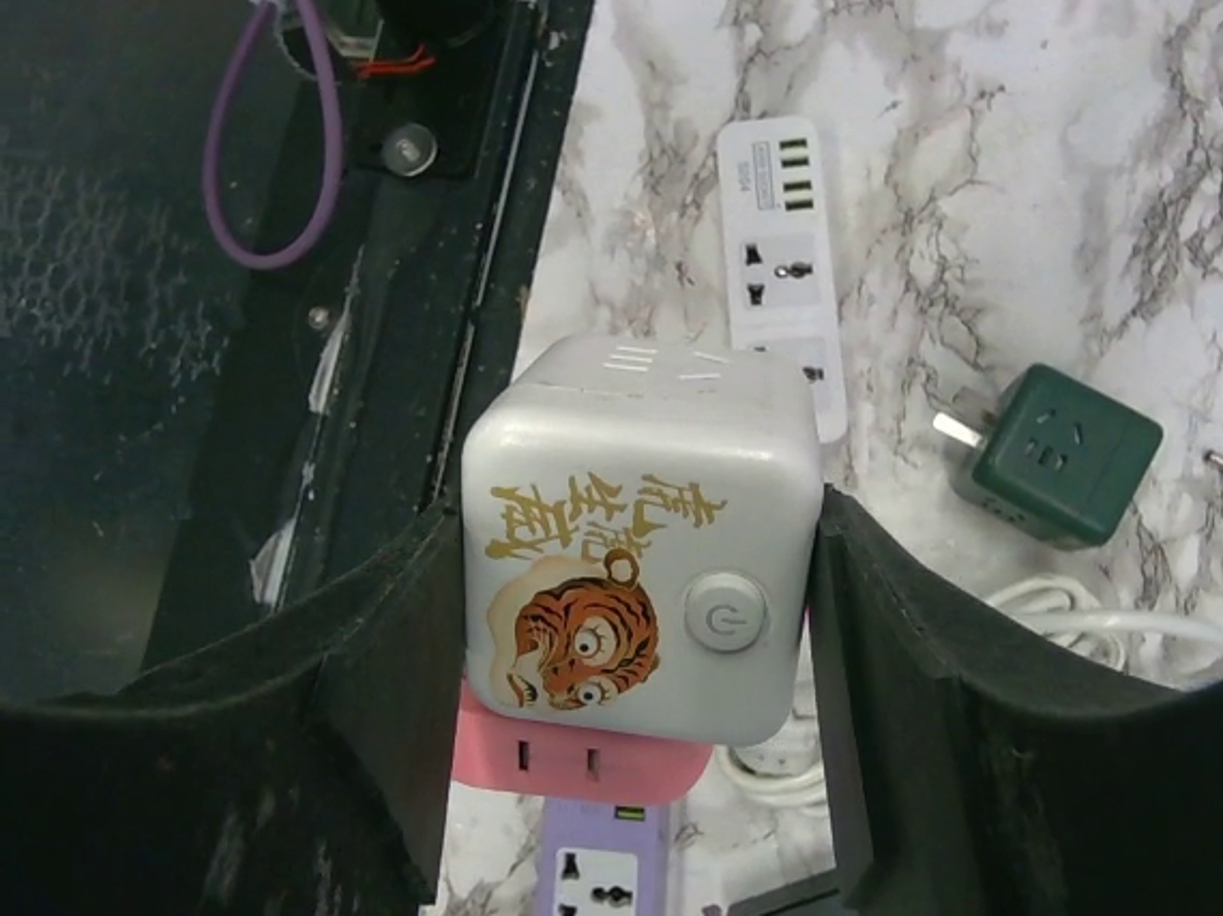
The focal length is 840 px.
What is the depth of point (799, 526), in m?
0.13
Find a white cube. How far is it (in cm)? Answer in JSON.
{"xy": [644, 455], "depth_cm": 12.7}
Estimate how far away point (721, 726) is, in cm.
14.1
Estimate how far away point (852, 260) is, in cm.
41.3
